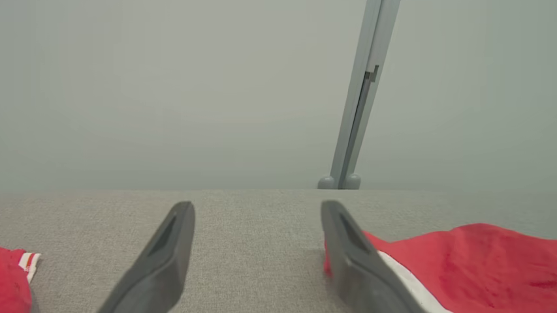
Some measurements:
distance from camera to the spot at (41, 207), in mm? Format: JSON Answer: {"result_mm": 367}
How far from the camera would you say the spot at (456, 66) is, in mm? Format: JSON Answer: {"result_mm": 744}
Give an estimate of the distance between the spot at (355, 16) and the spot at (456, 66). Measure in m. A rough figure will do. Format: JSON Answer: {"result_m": 0.27}
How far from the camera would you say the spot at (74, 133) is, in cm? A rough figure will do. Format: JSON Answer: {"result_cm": 63}
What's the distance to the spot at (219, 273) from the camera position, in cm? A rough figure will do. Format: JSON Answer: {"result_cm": 29}
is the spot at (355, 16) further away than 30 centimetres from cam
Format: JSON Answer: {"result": true}
